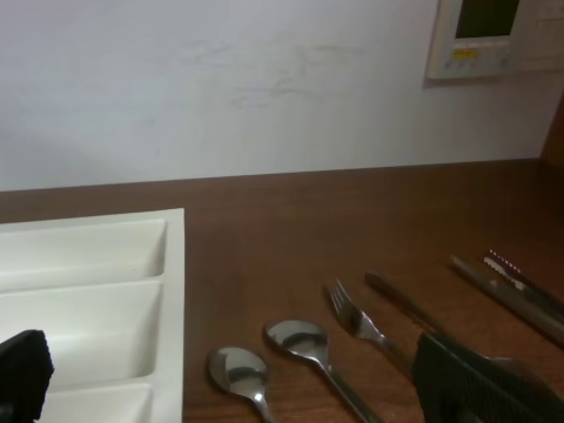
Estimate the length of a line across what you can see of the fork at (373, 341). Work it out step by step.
True size ≈ 10.2 cm
Opposite edges: (329, 291), (409, 380)
Size in the image = √((409 − 329)² + (380 − 291)²) = 120 px
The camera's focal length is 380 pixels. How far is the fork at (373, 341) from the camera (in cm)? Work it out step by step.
Distance from the camera = focal length × true size / size in the image = 380 × 10.2 / 120 = 32.3 cm
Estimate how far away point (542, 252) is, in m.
0.410
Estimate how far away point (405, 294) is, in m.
0.355
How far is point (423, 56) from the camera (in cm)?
54.6
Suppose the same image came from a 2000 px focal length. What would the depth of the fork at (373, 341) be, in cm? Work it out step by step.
Distance from the camera = focal length × true size / size in the image = 2000 × 10.2 / 120 = 170.0 cm
